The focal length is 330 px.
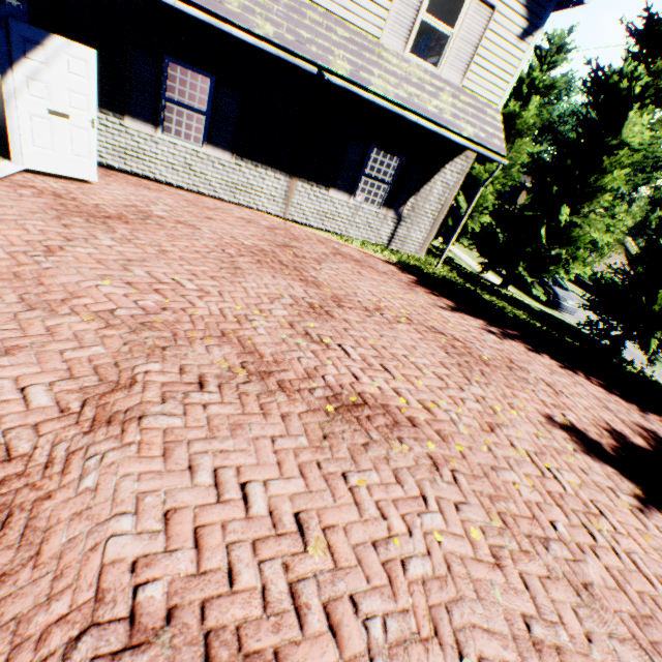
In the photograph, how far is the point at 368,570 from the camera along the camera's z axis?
2.24 meters

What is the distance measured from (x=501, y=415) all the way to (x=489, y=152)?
23.6 feet

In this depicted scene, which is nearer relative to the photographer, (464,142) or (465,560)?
(465,560)

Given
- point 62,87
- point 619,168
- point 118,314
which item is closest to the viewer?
point 118,314

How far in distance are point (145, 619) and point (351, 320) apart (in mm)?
4255

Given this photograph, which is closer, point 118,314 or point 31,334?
point 31,334

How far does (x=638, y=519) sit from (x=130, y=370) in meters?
5.63

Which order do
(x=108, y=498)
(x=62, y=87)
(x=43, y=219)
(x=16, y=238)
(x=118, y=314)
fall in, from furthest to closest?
1. (x=62, y=87)
2. (x=43, y=219)
3. (x=16, y=238)
4. (x=118, y=314)
5. (x=108, y=498)

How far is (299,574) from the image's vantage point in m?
2.10

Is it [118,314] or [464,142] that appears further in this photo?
[464,142]

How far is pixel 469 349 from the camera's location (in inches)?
231

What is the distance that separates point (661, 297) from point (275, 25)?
1278cm

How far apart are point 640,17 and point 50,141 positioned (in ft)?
58.3

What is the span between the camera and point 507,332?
7371 mm

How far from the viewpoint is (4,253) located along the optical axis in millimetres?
4035

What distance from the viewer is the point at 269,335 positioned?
4.32 metres

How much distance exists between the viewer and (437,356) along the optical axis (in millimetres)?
5246

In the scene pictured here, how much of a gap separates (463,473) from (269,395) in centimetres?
210

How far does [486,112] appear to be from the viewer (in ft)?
28.5

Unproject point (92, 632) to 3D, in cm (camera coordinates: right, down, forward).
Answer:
(-117, 148, 162)

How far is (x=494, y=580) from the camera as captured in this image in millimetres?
2494

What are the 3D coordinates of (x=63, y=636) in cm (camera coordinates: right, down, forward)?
(-128, 147, 159)

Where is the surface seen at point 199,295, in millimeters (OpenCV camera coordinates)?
(-1858, -503, 4664)
